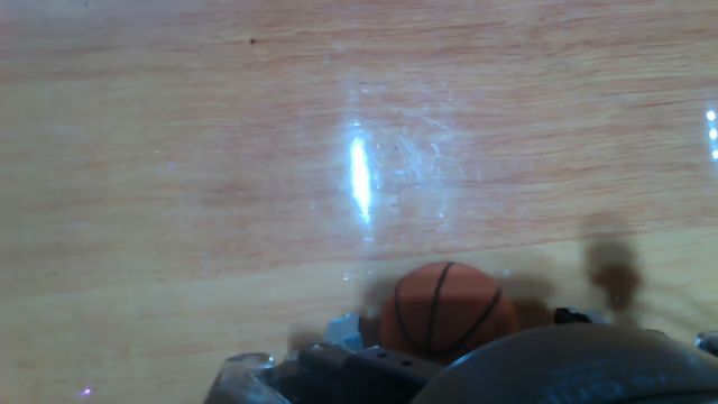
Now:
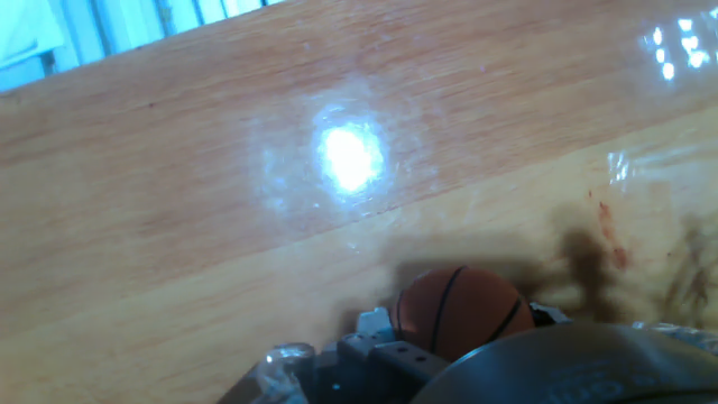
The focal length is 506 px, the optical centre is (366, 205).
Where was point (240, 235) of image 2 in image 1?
[332, 232]
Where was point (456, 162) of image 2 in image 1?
[643, 196]
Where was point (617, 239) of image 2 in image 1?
out of view
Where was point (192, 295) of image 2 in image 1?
[251, 299]
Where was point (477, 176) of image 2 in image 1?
[669, 222]
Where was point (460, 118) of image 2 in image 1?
[660, 138]
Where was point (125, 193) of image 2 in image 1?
[194, 147]
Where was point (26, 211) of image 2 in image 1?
[62, 143]
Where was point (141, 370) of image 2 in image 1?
[162, 386]
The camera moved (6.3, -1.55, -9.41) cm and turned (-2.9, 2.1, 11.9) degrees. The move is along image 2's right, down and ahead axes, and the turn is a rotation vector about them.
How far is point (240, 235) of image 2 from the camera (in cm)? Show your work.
Match in image 1: (332, 232)
Lens distortion: small
Corrected for the turn = (332, 232) rotated by (2.9, -2.1, -11.9) degrees = (317, 215)
Disparity in x = 317 − 240 = 77 px
Pixels from centre = 317 − 366 = -49 px
Depth = (focal length × move right − pixels from centre × move ahead) / disparity = (506 × 6.3 − (-49) × (-9.41)) / 77 = (3187.8 − 461.09) / 77 = 2726.71 / 77 = 35.4 cm
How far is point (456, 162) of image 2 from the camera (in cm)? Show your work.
Match in image 1: (643, 196)
Lens distortion: small
Corrected for the turn = (643, 196) rotated by (2.9, -2.1, -11.9) degrees = (611, 117)
Disparity in x = 611 − 456 = 155 px
Pixels from centre = 611 − 366 = 245 px
Depth = (focal length × move right − pixels from centre × move ahead) / disparity = (506 × 6.3 − 245 × (-9.41)) / 155 = (3187.8 − (-2305.45)) / 155 = 5493.25 / 155 = 35.4 cm
